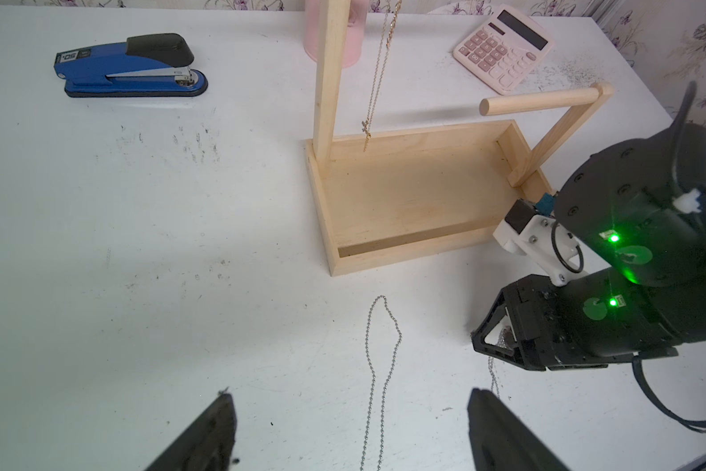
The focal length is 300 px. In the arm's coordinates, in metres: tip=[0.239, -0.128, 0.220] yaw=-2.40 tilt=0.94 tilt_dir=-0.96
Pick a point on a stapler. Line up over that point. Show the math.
Stapler: at (139, 67)
Going straight down, the gripper lands at: (316, 398)
Error right in the image ≈ -0.228 m
Error up in the image ≈ 0.323 m
Image right, in the arm's axes = (cos(yaw), sin(yaw)) = (cos(-2.40), sin(-2.40)) = (-0.737, -0.675)
Image up, in the arm's axes = (-sin(yaw), cos(yaw)) = (0.675, -0.737)
Move = error right × image right + error up × image up = -0.228 × (-0.737, -0.675) + 0.323 × (0.675, -0.737) = (0.386, -0.084) m
Goal = tip + move = (0.239, -0.128) + (0.386, -0.084) = (0.625, -0.212) m
Length of the move = √(0.386² + (-0.084)²) = 0.395 m
Already lined up (within 0.02 m)? 0.395 ≥ 0.02, so no
